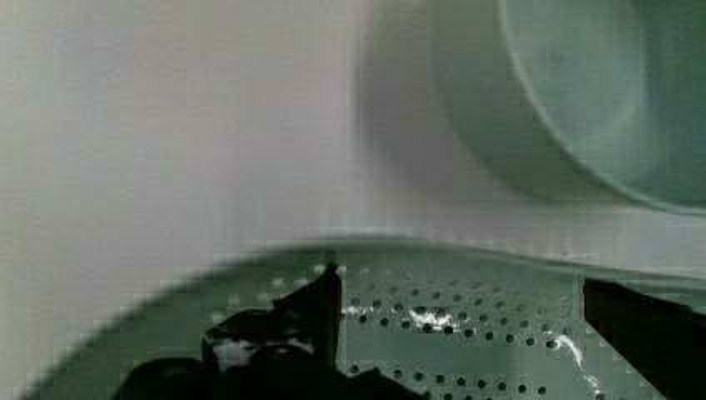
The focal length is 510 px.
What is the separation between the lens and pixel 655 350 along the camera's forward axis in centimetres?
13.5

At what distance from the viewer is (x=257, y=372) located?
0.319ft

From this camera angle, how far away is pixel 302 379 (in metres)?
0.092

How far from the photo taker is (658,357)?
133 millimetres
